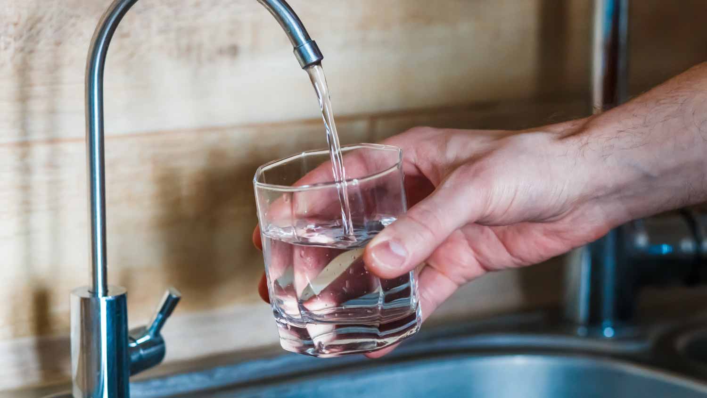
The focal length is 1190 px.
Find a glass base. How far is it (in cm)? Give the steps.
Position in the image: (346, 336)
Endpoints: (280, 342), (418, 329)
Apparent size = √((418 − 280)² + (342 − 329)²) = 139 px
Actual size ≈ 6.9 cm
Depth = focal length × actual size / apparent size = 1190 × 6.9 / 139 = 59.1 cm
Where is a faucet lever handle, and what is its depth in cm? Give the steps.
Position in the image: (163, 311)
Endpoints: (150, 335), (176, 288)
Apparent size = √((176 − 150)² + (335 − 288)²) = 54 px
Actual size ≈ 3.1 cm
Depth = focal length × actual size / apparent size = 1190 × 3.1 / 54 = 68.3 cm
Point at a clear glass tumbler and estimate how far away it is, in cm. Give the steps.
Position in the image: (329, 253)
Endpoints: (321, 150), (344, 353)
Apparent size = √((344 − 321)² + (353 − 150)²) = 204 px
Actual size ≈ 10.1 cm
Depth = focal length × actual size / apparent size = 1190 × 10.1 / 204 = 58.9 cm
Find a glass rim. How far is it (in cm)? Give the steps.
Position in the image: (326, 183)
Endpoints: (253, 180), (401, 155)
Apparent size = √((401 − 253)² + (180 − 155)²) = 150 px
Actual size ≈ 7.5 cm
Depth = focal length × actual size / apparent size = 1190 × 7.5 / 150 = 59.5 cm
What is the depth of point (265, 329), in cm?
82.2
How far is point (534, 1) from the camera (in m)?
0.85
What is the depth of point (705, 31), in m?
0.93
